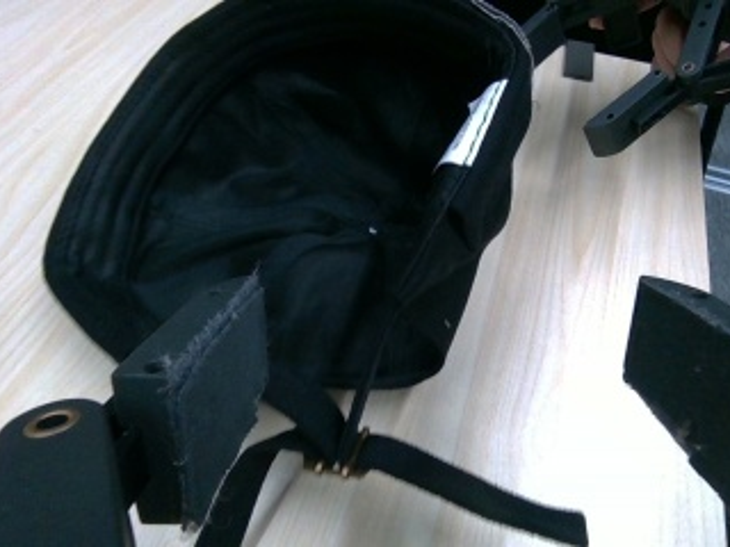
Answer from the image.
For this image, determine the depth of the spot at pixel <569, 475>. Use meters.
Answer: Roughly 0.190 m from the viewpoint.
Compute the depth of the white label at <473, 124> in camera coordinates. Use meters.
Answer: It's about 0.152 m away.
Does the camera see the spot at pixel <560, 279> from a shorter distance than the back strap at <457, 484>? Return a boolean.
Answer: false
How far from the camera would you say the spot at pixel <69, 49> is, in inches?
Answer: It's roughly 14.1 in from the lens.
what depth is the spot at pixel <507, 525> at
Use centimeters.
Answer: Somewhere near 14.4 cm.
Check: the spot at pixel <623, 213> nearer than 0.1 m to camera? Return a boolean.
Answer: false
